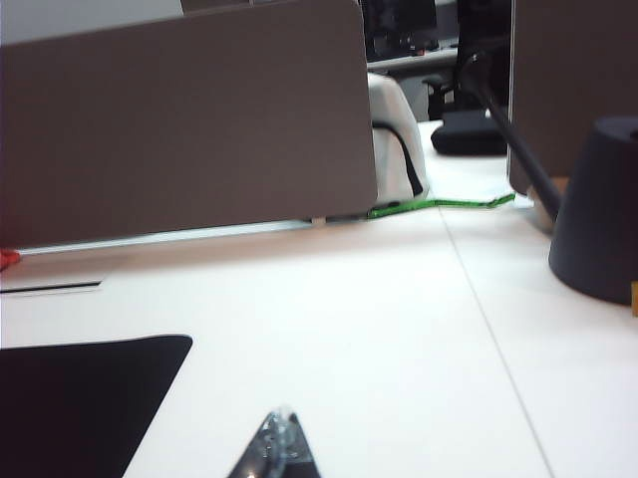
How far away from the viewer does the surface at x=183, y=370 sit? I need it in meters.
approximately 0.463 m
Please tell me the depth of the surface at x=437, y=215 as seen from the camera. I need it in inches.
approximately 28.6 in
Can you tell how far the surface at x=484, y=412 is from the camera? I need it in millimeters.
approximately 365 mm
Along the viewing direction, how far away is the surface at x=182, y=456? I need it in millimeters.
approximately 367 mm
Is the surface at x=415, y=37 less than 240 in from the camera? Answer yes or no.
yes
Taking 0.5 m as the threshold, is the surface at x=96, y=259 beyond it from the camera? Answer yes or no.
yes
